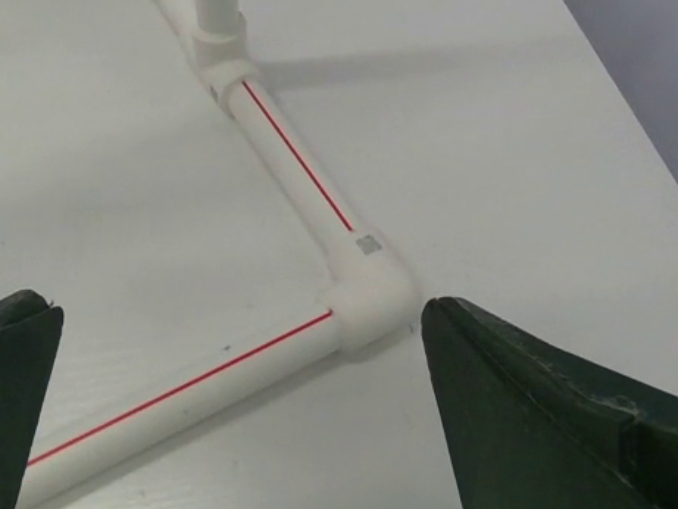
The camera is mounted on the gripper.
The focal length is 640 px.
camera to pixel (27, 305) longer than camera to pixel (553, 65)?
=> nope
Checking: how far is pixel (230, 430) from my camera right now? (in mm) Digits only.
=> 297
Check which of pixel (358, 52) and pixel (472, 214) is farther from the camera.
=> pixel (358, 52)
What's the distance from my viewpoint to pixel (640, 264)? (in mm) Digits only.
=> 371
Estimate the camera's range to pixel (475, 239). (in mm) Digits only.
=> 369
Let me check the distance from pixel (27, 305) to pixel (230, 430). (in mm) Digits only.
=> 186
